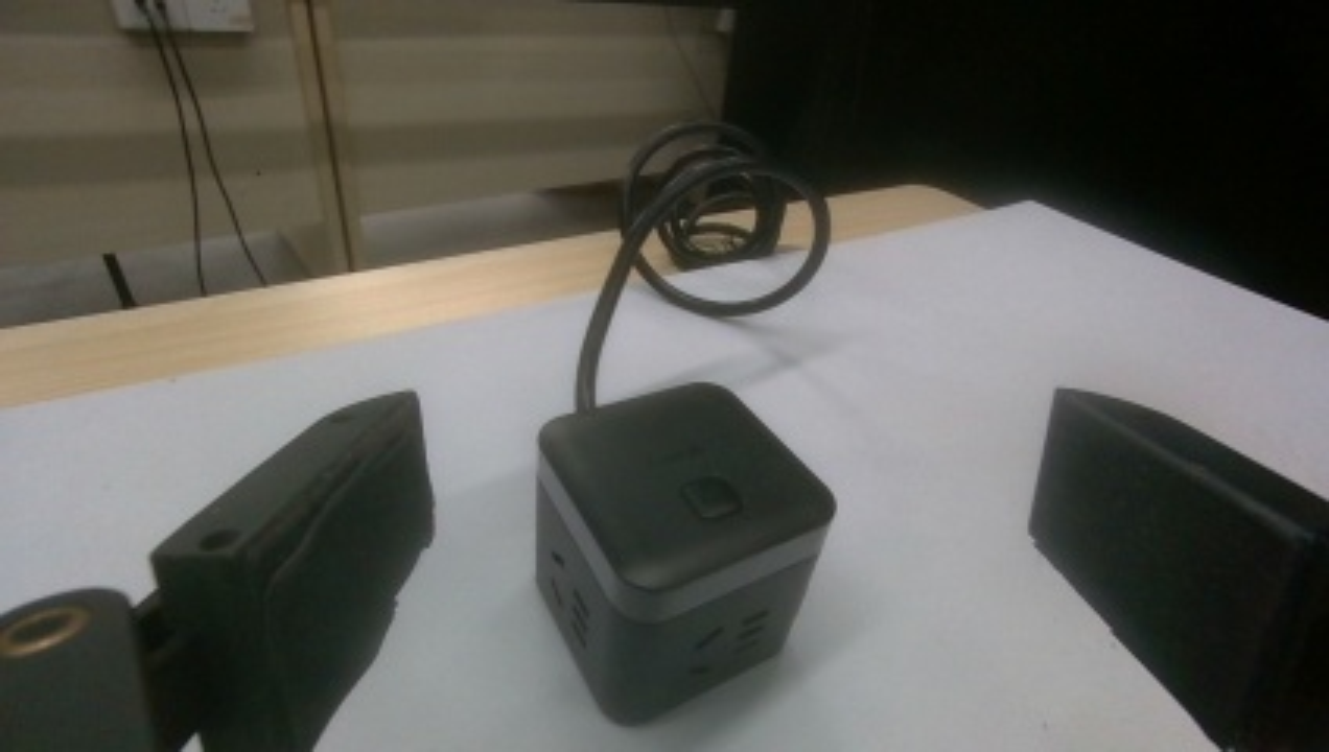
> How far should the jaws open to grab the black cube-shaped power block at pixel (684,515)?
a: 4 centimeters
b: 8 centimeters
b
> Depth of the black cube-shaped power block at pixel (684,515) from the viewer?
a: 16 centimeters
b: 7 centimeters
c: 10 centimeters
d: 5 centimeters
a
